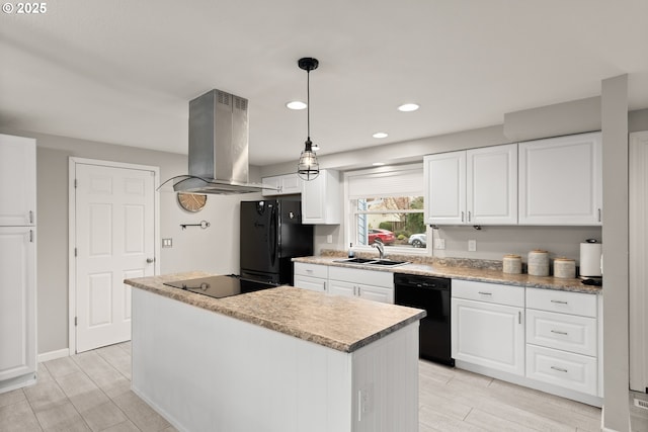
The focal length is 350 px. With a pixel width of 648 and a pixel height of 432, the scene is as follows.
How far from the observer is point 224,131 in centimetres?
246

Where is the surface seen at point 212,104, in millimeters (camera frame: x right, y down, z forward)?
(-783, -780, 2439)

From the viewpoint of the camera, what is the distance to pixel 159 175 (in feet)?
14.6

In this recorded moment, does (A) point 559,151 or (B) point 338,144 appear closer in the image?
(A) point 559,151

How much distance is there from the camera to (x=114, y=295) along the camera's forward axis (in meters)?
4.07

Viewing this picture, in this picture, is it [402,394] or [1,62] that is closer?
[402,394]

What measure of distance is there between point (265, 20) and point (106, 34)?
0.81 m

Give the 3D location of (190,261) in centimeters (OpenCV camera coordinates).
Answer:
(-183, 62, 478)

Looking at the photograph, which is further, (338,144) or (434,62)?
(338,144)

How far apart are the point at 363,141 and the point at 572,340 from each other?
2.67m

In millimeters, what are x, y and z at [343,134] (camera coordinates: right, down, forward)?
(208, -864, 3672)

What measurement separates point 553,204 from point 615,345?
1.20 m

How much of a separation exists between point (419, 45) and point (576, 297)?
2204mm

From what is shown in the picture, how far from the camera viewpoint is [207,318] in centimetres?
211

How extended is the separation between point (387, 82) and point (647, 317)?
2.84 metres

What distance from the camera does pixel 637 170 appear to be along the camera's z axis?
289cm

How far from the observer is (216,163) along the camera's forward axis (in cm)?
240

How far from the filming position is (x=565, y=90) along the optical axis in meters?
2.49

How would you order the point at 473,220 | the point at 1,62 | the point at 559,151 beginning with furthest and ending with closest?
the point at 473,220 > the point at 559,151 > the point at 1,62

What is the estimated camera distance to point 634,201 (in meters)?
2.91

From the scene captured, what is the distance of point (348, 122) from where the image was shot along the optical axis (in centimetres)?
326

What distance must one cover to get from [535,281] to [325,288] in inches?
88.8

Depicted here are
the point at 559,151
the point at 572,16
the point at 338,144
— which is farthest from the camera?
the point at 338,144
